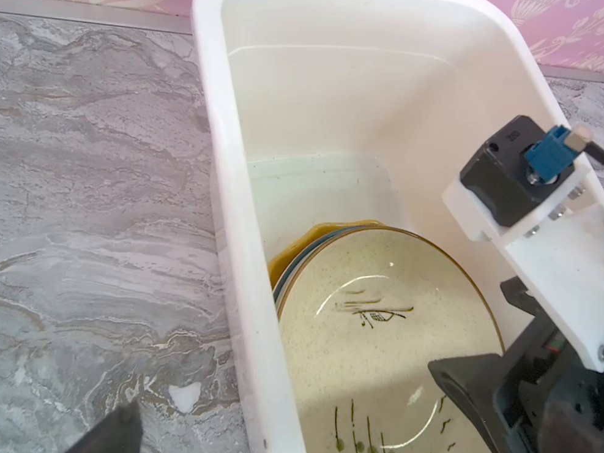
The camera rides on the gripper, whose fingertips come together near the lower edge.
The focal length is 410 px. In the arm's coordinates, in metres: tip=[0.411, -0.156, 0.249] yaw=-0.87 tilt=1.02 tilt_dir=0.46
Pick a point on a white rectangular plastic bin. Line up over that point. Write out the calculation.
White rectangular plastic bin: pixel (364, 73)
Spot straight below the gripper: (276, 432)
Error right in the picture ≈ 0.071 m
Error up in the picture ≈ 0.235 m
Picture right, in the arm's axes = (cos(yaw), sin(yaw)) = (cos(-0.87), sin(-0.87)) = (0.645, -0.764)
Picture up, in the arm's axes = (-sin(yaw), cos(yaw)) = (0.764, 0.645)
Move = error right * picture right + error up * picture up = 0.071 * (0.645, -0.764) + 0.235 * (0.764, 0.645) = (0.225, 0.097) m
New position = tip + move = (0.411, -0.156) + (0.225, 0.097) = (0.636, -0.059) m
Length of the move = sqrt(0.225^2 + 0.097^2) = 0.245 m
Lined up before moving (within 0.02 m)? 0.245 >= 0.02, so no
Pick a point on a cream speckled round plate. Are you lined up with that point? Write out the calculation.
Cream speckled round plate: pixel (380, 308)
Spot straight below the gripper: (276, 432)
Error right in the picture ≈ 0.106 m
Error up in the picture ≈ 0.078 m
Picture right, in the arm's axes = (cos(yaw), sin(yaw)) = (cos(-0.87), sin(-0.87)) = (0.645, -0.764)
Picture up, in the arm's axes = (-sin(yaw), cos(yaw)) = (0.764, 0.645)
Move = error right * picture right + error up * picture up = 0.106 * (0.645, -0.764) + 0.078 * (0.764, 0.645) = (0.128, -0.031) m
New position = tip + move = (0.411, -0.156) + (0.128, -0.031) = (0.539, -0.187) m
Length of the move = sqrt(0.128^2 + (-0.031)^2) = 0.132 m
Lined up (within 0.02 m)? 0.132 >= 0.02, so no
